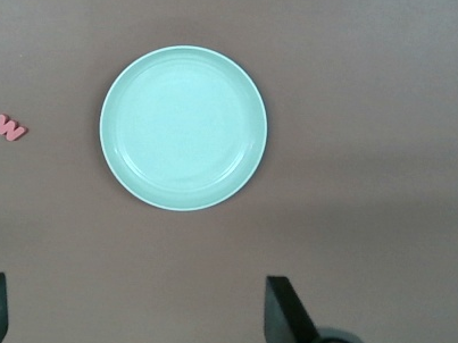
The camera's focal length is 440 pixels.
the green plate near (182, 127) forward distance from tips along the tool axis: 0.38 m
